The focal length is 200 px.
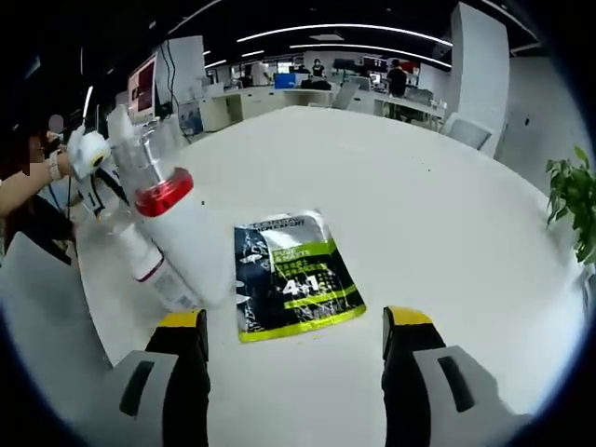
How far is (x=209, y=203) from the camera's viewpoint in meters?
0.303

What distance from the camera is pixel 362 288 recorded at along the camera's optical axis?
18.2 centimetres

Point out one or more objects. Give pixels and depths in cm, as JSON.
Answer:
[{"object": "tube", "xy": [154, 270], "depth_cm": 11.1}, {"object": "bottle", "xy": [182, 237], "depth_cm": 11.3}, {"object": "black-and-green sachet", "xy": [293, 275], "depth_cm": 19.5}]

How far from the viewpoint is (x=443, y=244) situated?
0.701 feet

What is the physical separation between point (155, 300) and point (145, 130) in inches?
7.30

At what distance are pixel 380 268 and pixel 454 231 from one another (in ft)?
0.523

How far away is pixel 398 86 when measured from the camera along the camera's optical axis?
2.649 m

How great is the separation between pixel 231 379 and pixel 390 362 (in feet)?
0.425

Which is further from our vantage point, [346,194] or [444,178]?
[444,178]

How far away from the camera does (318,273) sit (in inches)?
7.67

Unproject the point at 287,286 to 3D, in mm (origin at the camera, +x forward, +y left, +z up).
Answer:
(186, 8, -60)

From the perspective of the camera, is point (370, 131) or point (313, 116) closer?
point (370, 131)

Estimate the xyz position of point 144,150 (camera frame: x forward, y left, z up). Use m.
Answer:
(0.080, 0.083, 0.041)

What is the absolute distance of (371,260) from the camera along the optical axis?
0.680 ft

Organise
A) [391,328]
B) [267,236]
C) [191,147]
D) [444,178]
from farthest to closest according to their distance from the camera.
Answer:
[191,147]
[444,178]
[267,236]
[391,328]

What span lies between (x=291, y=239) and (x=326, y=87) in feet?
7.993

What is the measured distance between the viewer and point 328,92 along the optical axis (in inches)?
75.68

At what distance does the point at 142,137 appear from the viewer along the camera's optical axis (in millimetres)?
74
